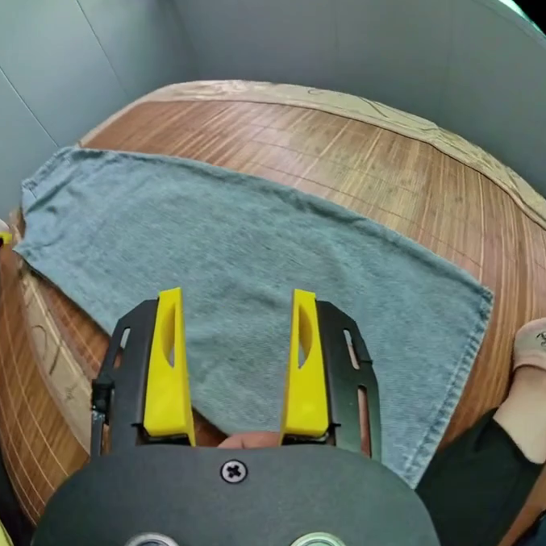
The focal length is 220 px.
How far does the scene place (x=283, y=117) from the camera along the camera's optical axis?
0.467 m

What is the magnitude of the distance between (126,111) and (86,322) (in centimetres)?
101.1

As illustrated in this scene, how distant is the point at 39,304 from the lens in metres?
0.275

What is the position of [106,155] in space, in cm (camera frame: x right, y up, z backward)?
(-46.0, 36.0, -48.8)

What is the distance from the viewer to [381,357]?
20.6cm

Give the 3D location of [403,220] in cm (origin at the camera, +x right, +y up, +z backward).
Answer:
(18.9, 7.8, -29.5)

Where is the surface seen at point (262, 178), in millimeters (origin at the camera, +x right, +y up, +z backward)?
(-13, 148, -339)

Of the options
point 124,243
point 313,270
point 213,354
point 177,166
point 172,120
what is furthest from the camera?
point 172,120

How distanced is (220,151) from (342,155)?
0.234 metres

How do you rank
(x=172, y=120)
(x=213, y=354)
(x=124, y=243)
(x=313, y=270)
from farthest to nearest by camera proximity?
1. (x=172, y=120)
2. (x=124, y=243)
3. (x=313, y=270)
4. (x=213, y=354)

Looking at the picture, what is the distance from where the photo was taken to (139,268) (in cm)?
28.5

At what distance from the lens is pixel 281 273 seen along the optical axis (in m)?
0.263

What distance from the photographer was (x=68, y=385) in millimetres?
204

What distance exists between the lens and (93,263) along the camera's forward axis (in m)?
0.299

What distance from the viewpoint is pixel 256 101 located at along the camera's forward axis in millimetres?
534

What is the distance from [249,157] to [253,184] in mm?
95

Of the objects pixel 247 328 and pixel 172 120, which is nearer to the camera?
pixel 247 328

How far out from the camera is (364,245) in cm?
27.0

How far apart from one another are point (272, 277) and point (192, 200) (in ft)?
0.638

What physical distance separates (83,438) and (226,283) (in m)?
0.286

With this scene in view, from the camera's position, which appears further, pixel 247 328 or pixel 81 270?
pixel 81 270

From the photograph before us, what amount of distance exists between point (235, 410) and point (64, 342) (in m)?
0.295
